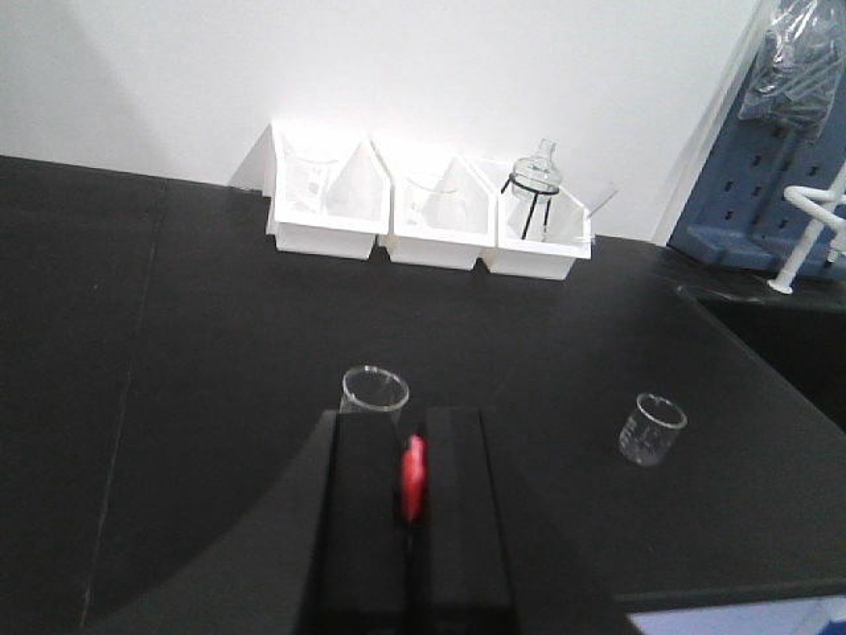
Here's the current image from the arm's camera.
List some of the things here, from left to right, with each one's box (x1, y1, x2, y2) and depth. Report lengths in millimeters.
1. white plastic bin: [266, 120, 390, 259]; 1035 mm
2. clear glass cup: [286, 152, 338, 212]; 1012 mm
3. clear glass cup: [340, 365, 410, 425]; 574 mm
4. white plastic bin: [375, 138, 496, 270]; 967 mm
5. clear glass cup: [406, 172, 465, 229]; 944 mm
6. white plastic bin: [471, 159, 592, 280]; 964 mm
7. clear glass cup: [619, 393, 687, 467]; 646 mm
8. blue plastic panel: [669, 82, 846, 279]; 1274 mm
9. clear plastic bag: [739, 0, 846, 139]; 1070 mm
10. white pipe: [768, 161, 846, 295]; 1063 mm

